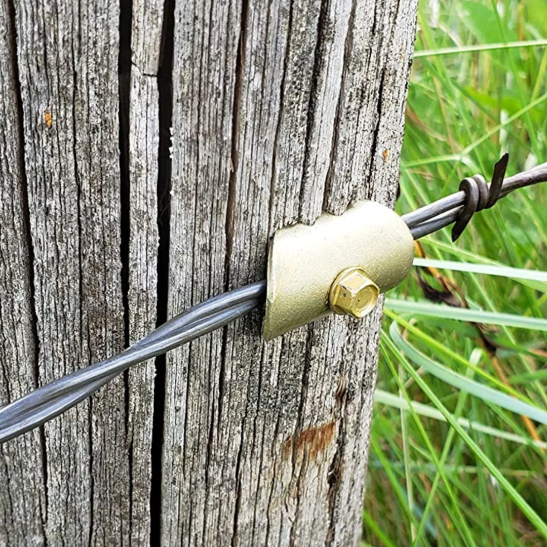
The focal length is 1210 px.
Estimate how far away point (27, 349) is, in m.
0.242
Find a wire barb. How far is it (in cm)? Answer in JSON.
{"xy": [480, 195], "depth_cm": 26.8}
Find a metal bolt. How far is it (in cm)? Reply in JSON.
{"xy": [353, 293], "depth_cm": 23.6}
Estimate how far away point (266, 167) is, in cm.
22.9
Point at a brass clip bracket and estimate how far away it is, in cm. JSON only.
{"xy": [335, 266], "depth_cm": 23.7}
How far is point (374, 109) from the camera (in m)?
0.238
